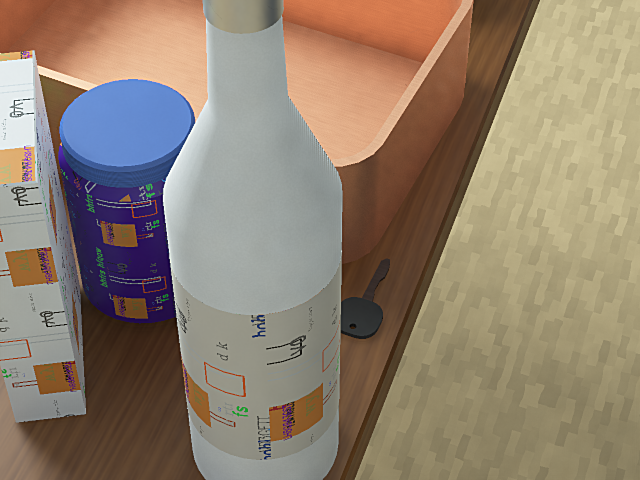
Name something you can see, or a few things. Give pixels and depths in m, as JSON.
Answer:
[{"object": "key", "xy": [364, 308], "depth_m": 0.794}]

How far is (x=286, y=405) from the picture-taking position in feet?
2.14

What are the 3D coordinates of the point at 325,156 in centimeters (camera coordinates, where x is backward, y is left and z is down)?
(-59.2, -0.2, -3.5)

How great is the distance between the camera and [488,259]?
5.837 feet

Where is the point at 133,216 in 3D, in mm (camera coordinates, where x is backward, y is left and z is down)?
(-720, 95, -12)

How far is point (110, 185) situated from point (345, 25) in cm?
28.9

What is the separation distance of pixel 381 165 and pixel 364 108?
129 mm

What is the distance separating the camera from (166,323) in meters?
0.79

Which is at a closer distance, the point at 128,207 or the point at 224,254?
the point at 224,254

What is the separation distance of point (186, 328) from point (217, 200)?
0.293ft

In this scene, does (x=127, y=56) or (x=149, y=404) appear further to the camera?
(x=127, y=56)

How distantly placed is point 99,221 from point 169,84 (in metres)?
0.21

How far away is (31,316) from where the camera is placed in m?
0.68

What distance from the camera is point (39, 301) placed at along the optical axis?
2.221 feet

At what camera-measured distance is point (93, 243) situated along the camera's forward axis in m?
0.74

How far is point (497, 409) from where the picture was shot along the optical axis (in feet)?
5.33

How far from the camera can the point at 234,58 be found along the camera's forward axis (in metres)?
0.53

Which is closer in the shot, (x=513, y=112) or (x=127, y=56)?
(x=127, y=56)
